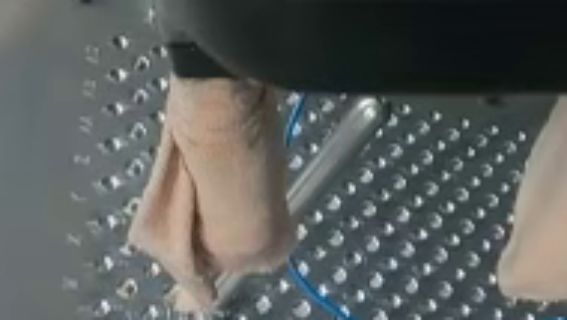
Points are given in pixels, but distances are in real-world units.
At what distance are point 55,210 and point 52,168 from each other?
2.1 cm

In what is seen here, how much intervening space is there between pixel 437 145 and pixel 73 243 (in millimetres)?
213

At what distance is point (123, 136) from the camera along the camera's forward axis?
42.8 centimetres

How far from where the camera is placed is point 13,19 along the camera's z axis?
437mm

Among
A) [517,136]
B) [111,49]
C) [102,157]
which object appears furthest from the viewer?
[517,136]

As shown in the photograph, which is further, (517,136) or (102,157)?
(517,136)

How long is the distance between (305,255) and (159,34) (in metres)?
0.14

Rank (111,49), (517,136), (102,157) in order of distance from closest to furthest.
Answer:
(102,157) < (111,49) < (517,136)

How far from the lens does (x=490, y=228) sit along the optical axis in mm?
487

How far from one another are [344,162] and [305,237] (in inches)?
5.49

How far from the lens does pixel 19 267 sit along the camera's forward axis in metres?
0.38

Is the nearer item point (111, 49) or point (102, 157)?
point (102, 157)

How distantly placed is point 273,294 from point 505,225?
0.15 metres

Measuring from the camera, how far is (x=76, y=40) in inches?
17.50

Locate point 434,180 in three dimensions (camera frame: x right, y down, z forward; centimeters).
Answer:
(8.2, 1.1, 48.8)

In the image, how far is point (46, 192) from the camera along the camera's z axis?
0.40 metres

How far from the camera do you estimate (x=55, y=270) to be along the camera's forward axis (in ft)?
1.25

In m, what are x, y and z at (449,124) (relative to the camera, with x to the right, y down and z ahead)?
(0.095, -0.021, 0.516)

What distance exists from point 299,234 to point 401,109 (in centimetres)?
11.0

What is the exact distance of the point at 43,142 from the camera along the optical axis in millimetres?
410

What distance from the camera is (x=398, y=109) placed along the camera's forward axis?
1.658 ft

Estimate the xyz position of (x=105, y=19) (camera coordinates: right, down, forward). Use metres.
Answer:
(-0.087, -0.069, 0.459)
